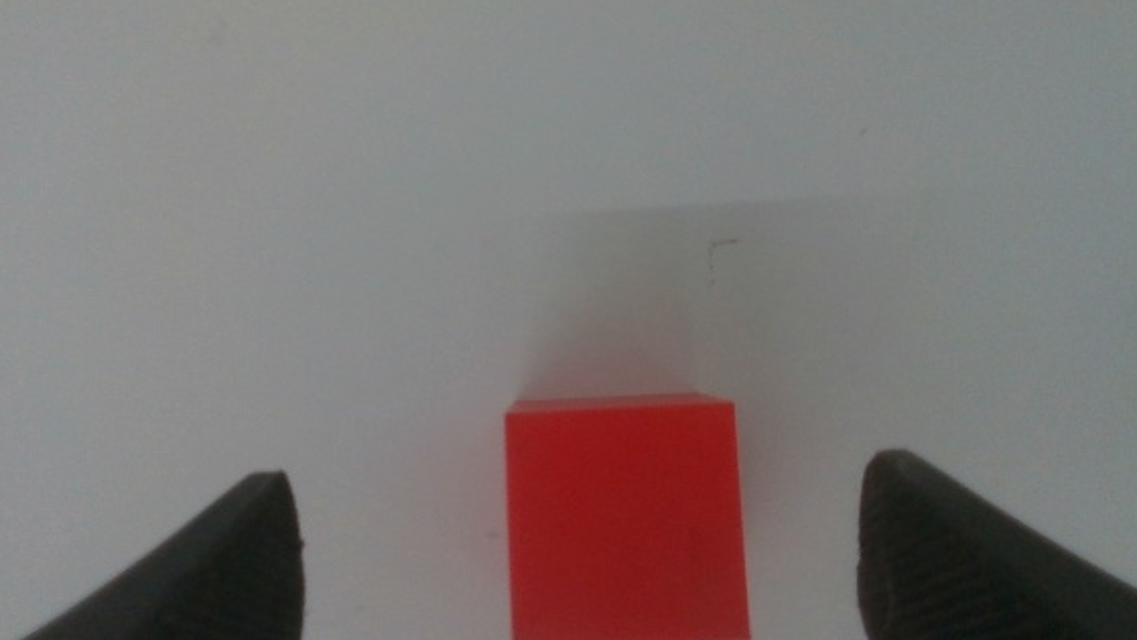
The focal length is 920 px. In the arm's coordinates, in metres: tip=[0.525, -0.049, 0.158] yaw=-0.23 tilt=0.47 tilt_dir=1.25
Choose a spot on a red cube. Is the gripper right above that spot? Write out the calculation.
Red cube: at (624, 525)
Where the gripper would land: (565, 481)
Gap right in the image ≈ 0.012 m
Gap up in the image ≈ -0.009 m
Image right, in the arm's axes = (cos(yaw), sin(yaw)) = (cos(-0.23), sin(-0.23)) = (0.974, -0.228)
Image up, in the arm's axes = (-sin(yaw), cos(yaw)) = (0.228, 0.974)
Move = gap right × image right + gap up × image up = 0.012 × (0.974, -0.228) + (-0.009) × (0.228, 0.974) = (0.010, -0.012) m
Target = tip + move = (0.525, -0.049) + (0.010, -0.012) = (0.535, -0.061) m
Length of the move = √(0.010² + (-0.012)²) = 0.016 m
Lined up (within 0.02 m)? 0.016 < 0.02, so yes
